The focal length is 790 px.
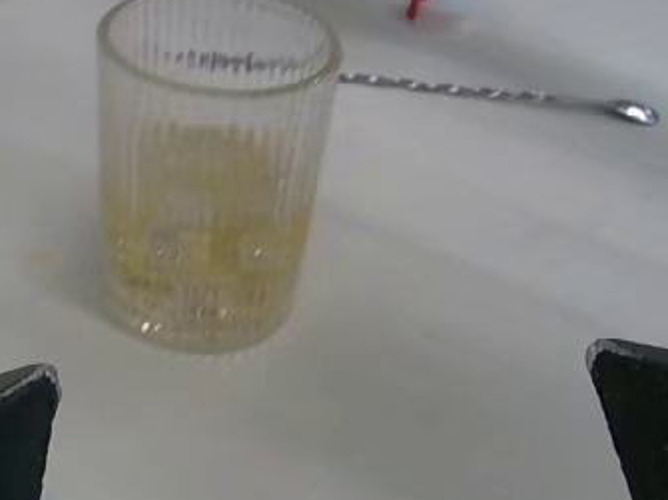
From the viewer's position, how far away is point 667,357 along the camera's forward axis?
0.310ft

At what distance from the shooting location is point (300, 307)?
27.3cm

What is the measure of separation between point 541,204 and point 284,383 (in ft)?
0.52

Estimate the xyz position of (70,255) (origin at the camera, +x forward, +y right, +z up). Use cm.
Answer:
(27.6, -9.6, -0.2)

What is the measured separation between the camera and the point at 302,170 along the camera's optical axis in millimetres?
229

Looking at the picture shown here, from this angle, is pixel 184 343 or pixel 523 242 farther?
pixel 523 242

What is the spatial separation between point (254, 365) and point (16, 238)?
0.10 metres

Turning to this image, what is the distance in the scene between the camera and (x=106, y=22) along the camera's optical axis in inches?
8.43

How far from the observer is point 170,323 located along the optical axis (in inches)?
9.66

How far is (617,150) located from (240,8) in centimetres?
22.4

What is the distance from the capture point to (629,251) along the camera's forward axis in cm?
33.2

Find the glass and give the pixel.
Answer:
(216, 168)

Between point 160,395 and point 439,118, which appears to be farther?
point 439,118

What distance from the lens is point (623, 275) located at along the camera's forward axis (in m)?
0.32

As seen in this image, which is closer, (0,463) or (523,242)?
(0,463)

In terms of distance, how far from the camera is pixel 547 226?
337mm

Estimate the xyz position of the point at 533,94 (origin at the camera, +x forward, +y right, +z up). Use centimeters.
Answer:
(42.7, 10.3, 8.1)
